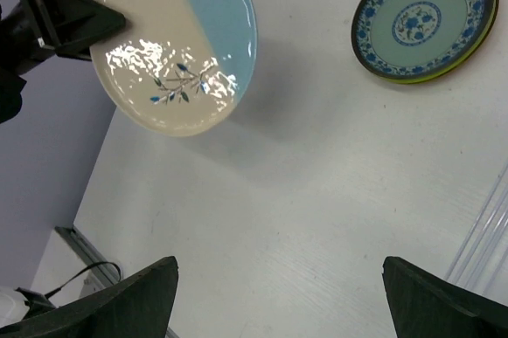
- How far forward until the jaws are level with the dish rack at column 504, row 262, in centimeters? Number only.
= 10.2
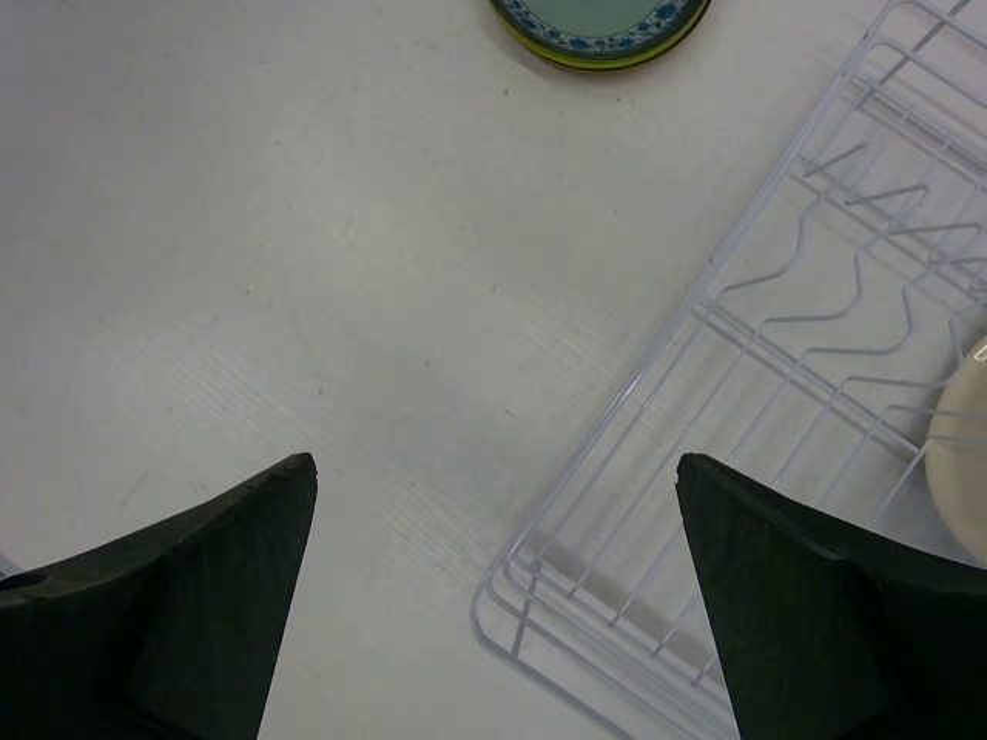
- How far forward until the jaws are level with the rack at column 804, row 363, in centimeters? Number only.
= 17.6
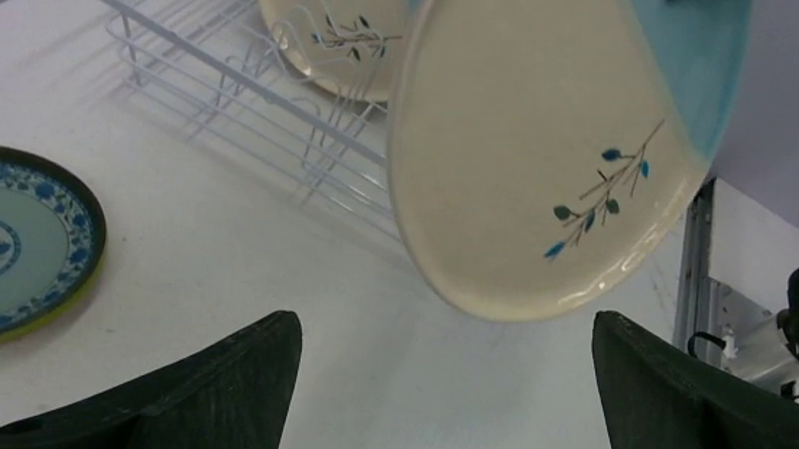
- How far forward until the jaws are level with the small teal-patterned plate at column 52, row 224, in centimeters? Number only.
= 17.9
